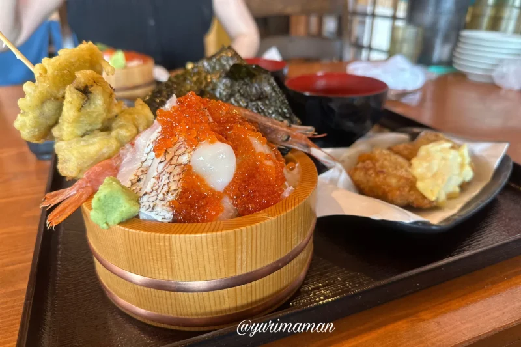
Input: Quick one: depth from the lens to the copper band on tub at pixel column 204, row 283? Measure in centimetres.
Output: 32.0 centimetres
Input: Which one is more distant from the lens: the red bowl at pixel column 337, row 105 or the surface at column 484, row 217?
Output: the red bowl at pixel column 337, row 105
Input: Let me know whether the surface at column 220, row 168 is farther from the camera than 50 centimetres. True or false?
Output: false
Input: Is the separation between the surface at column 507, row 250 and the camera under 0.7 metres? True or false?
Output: true
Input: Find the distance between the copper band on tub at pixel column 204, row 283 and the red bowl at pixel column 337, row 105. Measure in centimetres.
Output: 26.6 centimetres
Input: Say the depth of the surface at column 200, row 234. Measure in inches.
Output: 11.9 inches
